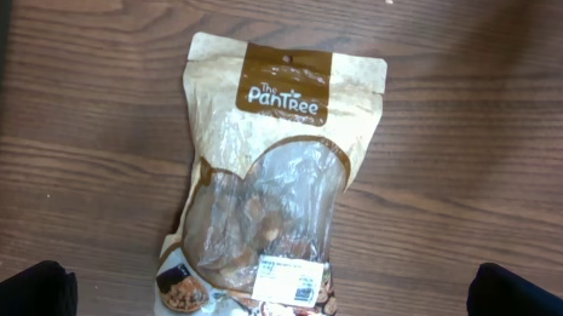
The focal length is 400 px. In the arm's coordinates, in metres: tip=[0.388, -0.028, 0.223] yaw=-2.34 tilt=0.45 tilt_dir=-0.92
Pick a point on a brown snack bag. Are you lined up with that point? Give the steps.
Brown snack bag: pixel (286, 103)
Going straight down, the gripper lands at: (240, 189)
Offset right in the image ≈ 0.034 m
Offset up in the image ≈ 0.065 m
Image right, in the arm's axes = (cos(yaw), sin(yaw)) = (cos(-2.34), sin(-2.34)) = (-0.696, -0.718)
Image up, in the arm's axes = (-sin(yaw), cos(yaw)) = (0.718, -0.696)
Move = offset right × image right + offset up × image up = 0.034 × (-0.696, -0.718) + 0.065 × (0.718, -0.696) = (0.023, -0.070) m
Goal = tip + move = (0.388, -0.028) + (0.023, -0.070) = (0.411, -0.098) m
Distance to move = √(0.023² + (-0.070)²) = 0.074 m
Lined up (within 0.02 m)? 0.074 ≥ 0.02, so no
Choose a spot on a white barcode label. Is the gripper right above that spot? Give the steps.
White barcode label: pixel (288, 279)
Going straight down, the gripper lands at: (240, 189)
Offset right in the image ≈ 0.036 m
Offset up in the image ≈ -0.068 m
Image right, in the arm's axes = (cos(yaw), sin(yaw)) = (cos(-2.34), sin(-2.34)) = (-0.696, -0.718)
Image up, in the arm's axes = (-sin(yaw), cos(yaw)) = (0.718, -0.696)
Move = offset right × image right + offset up × image up = 0.036 × (-0.696, -0.718) + (-0.068) × (0.718, -0.696) = (-0.074, 0.021) m
Goal = tip + move = (0.388, -0.028) + (-0.074, 0.021) = (0.314, -0.007) m
Distance to move = √((-0.074)² + 0.021²) = 0.077 m
Lined up (within 0.02 m)? 0.077 ≥ 0.02, so no
